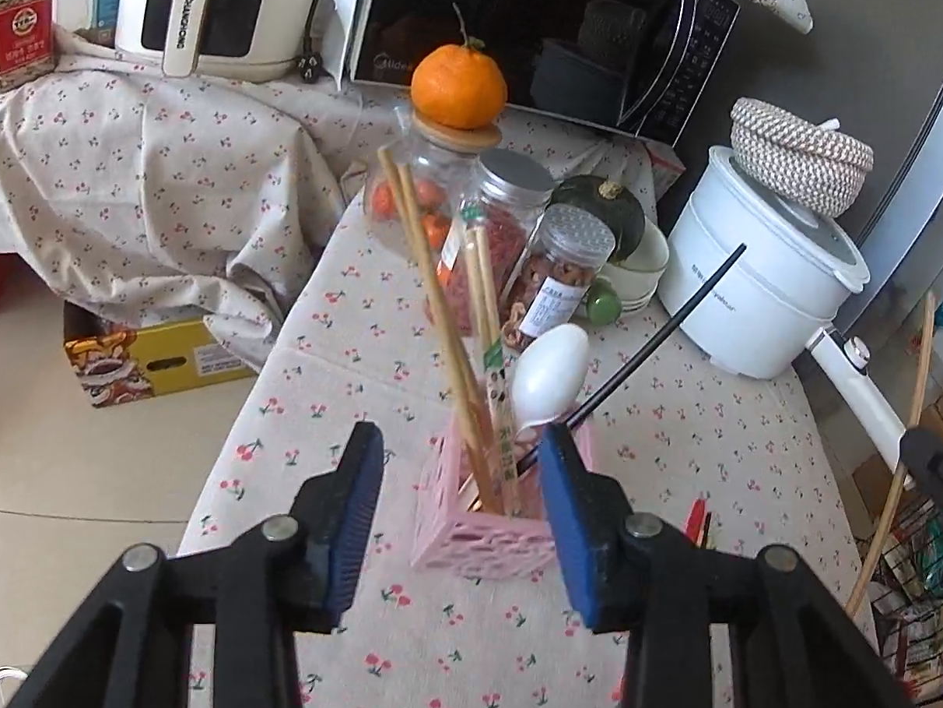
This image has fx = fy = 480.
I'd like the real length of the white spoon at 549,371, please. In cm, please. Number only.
6.8
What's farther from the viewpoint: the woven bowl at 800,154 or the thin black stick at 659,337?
woven bowl
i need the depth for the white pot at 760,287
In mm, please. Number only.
394
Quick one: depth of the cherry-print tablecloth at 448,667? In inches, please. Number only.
8.3
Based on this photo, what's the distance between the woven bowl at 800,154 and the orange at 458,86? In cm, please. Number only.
33.7
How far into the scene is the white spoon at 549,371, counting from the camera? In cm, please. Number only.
22.5
